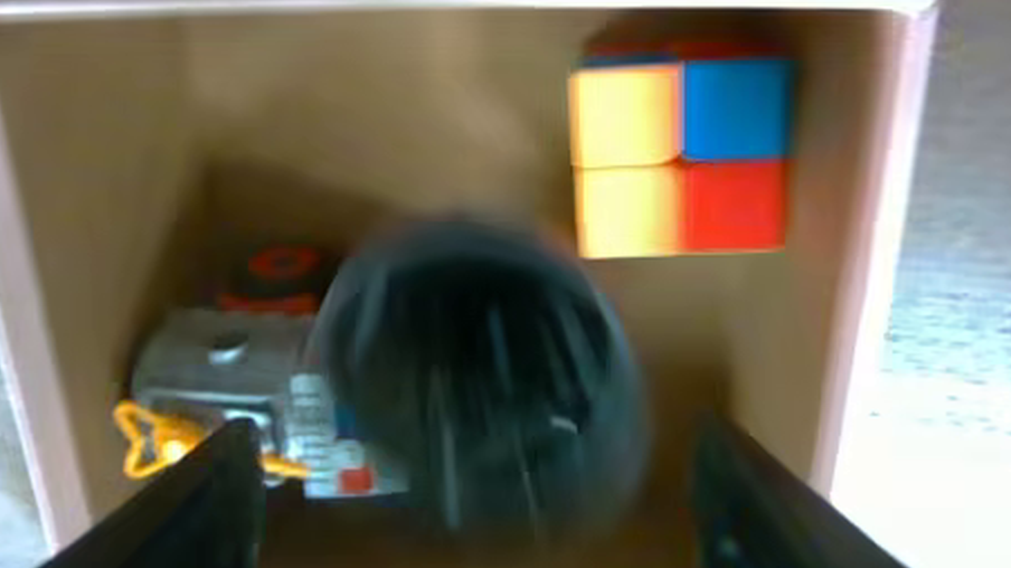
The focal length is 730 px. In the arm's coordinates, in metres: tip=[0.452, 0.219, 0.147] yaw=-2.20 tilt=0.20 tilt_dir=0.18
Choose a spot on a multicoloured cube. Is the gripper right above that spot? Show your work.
Multicoloured cube: at (678, 106)
Spot straight below the gripper: (526, 167)
Offset right in the image ~ 0.039 m
Offset up in the image ~ 0.030 m
Image right, in the arm's axes = (cos(yaw), sin(yaw)) = (cos(-2.20), sin(-2.20)) = (-0.589, -0.808)
Image up, in the arm's axes = (-sin(yaw), cos(yaw)) = (0.808, -0.589)
Move = offset right * image right + offset up * image up = 0.039 * (-0.589, -0.808) + 0.030 * (0.808, -0.589) = (0.001, -0.049) m
Target = tip + move = (0.452, 0.219) + (0.001, -0.049) = (0.453, 0.170) m
Length of the move = sqrt(0.001**2 + (-0.049)**2) = 0.049 m
Lined up (within 0.02 m)? 0.049 >= 0.02, so no
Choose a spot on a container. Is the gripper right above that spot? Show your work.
Container: at (177, 117)
Spot straight below the gripper: (526, 167)
Offset right in the image ~ -0.114 m
Offset up in the image ~ 0.015 m
Image right, in the arm's axes = (cos(yaw), sin(yaw)) = (cos(-2.20), sin(-2.20)) = (-0.589, -0.808)
Image up, in the arm's axes = (-sin(yaw), cos(yaw)) = (0.808, -0.589)
Move = offset right * image right + offset up * image up = -0.114 * (-0.589, -0.808) + 0.015 * (0.808, -0.589) = (0.079, 0.083) m
Target = tip + move = (0.452, 0.219) + (0.079, 0.083) = (0.531, 0.302) m
Length of the move = sqrt(0.079**2 + 0.083**2) = 0.115 m
Lined up (within 0.02 m)? 0.115 >= 0.02, so no
